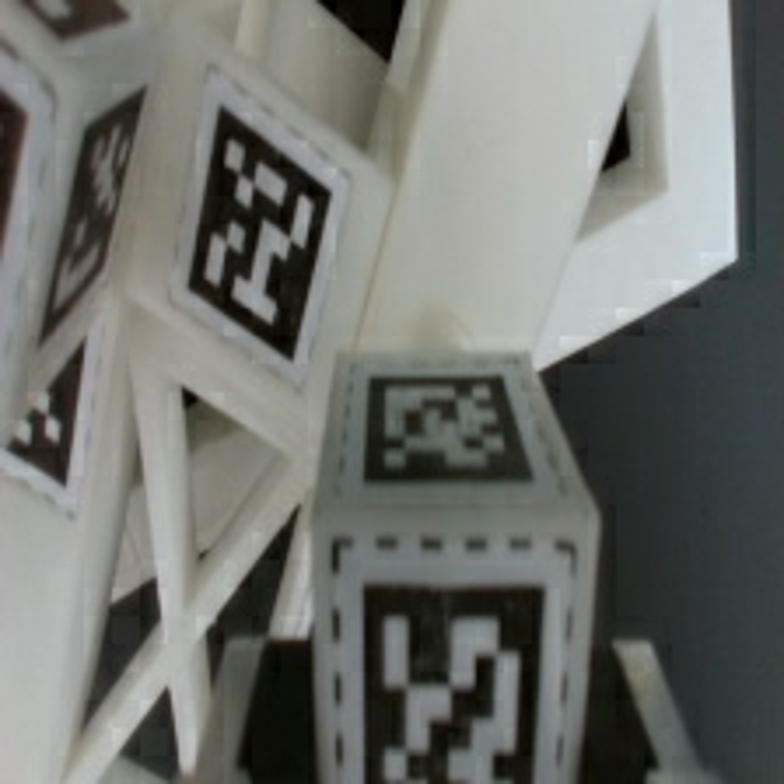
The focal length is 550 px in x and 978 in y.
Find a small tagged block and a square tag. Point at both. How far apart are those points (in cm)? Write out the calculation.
Small tagged block: at (456, 526), depth ≈ 5.8 cm
Square tag: at (264, 208), depth ≈ 9.9 cm
Offset across the image ≈ 4.0 cm
Depth offset = 9.9 − 5.8 = 4.1 cm
Distance = √(offset across the image² + depth offset²) = √(4.0² + 4.1²) = 5.7 cm
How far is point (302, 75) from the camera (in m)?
0.18
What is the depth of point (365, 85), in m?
0.18
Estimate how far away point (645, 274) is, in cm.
17.3
